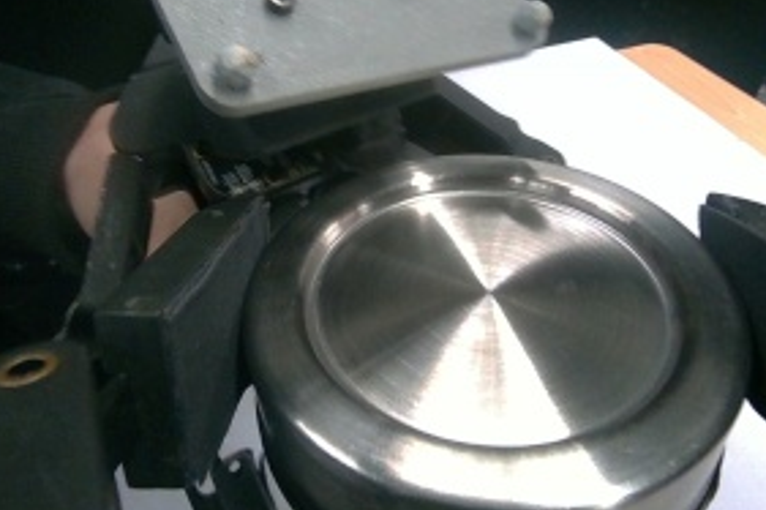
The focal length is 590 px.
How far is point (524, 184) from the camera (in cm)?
9.6
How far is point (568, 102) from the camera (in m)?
0.525
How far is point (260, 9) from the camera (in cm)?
8.5
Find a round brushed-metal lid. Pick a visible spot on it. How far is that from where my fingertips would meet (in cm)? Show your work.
Where the fingertips would meet: at (476, 230), depth ≈ 11.2 cm
Round brushed-metal lid: at (497, 345), depth ≈ 7.5 cm
Forward = object depth - fingertip depth = 7.5 - 11.2 = -3.7 cm
Right of the fingertips ≈ 0.0 cm
Down from the fingertips ≈ 1.2 cm
Distance = sqrt(forward^2 + right^2 + down^2) = sqrt((-3.7)^2 + 0.0^2 + 1.2^2) = 3.9 cm
